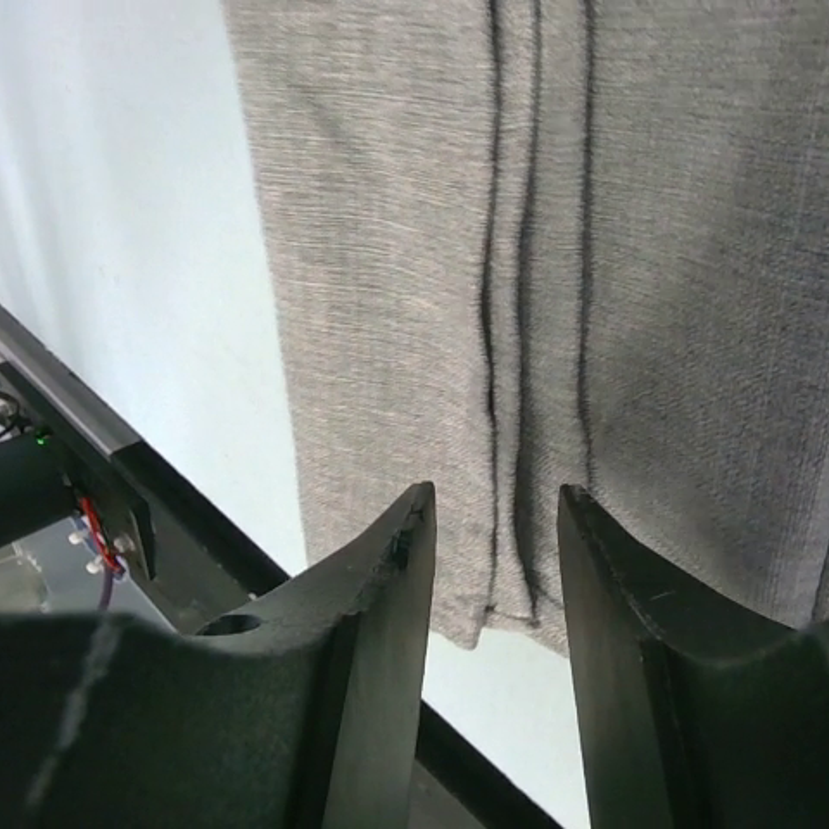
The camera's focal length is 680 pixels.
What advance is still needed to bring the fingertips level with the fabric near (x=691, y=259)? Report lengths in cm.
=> Approximately 1 centimeter
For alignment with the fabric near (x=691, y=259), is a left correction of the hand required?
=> No
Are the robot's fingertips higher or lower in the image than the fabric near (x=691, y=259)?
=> Lower
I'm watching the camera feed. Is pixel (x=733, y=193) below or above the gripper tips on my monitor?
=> Above
